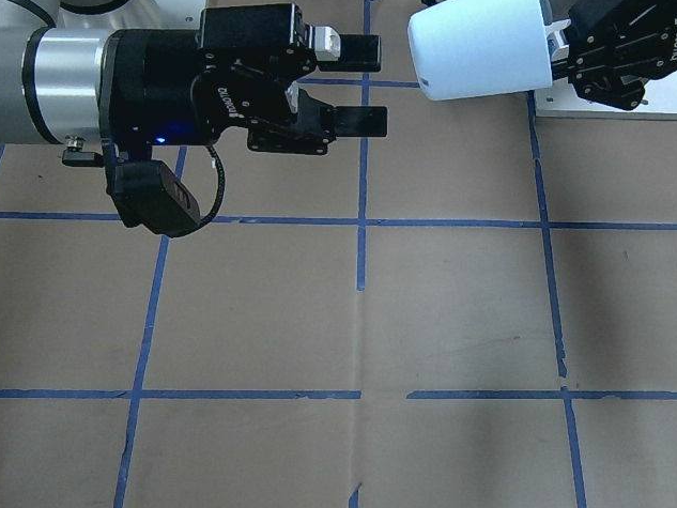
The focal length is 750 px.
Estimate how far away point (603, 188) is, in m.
1.019
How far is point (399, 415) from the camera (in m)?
0.837
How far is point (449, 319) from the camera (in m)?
0.906
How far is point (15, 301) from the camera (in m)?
0.896
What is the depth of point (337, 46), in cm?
44.4
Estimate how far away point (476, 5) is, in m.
0.469
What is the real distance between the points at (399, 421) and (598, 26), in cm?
49.3
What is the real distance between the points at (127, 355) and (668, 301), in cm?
65.7
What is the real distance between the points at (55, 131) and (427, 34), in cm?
24.8
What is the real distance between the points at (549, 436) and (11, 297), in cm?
65.7
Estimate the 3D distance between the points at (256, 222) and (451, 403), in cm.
34.5
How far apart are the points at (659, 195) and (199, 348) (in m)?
0.633
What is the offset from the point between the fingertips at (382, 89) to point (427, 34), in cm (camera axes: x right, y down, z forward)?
3.0, -3.0, -2.1
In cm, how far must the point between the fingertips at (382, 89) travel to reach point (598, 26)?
14.8
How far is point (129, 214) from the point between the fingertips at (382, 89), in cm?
18.2
